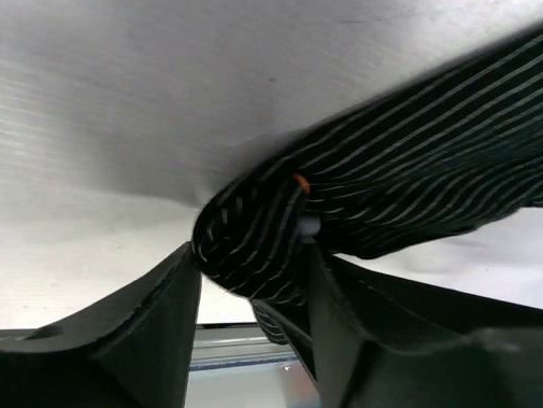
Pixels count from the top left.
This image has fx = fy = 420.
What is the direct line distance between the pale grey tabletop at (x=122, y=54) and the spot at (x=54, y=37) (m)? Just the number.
0.015
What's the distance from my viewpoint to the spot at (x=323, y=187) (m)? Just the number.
0.155
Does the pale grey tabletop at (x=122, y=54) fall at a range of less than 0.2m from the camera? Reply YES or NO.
YES
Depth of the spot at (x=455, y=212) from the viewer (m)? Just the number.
0.177
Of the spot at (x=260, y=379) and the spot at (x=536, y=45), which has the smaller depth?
spot at (x=536, y=45)
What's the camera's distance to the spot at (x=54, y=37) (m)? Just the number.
0.093
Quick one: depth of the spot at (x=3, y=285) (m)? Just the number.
0.176
